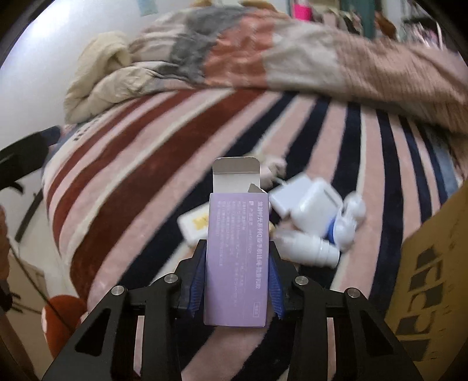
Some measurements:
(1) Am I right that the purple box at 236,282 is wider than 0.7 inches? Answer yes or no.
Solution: Yes.
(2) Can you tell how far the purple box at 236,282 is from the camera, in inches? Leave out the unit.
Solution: 3.8
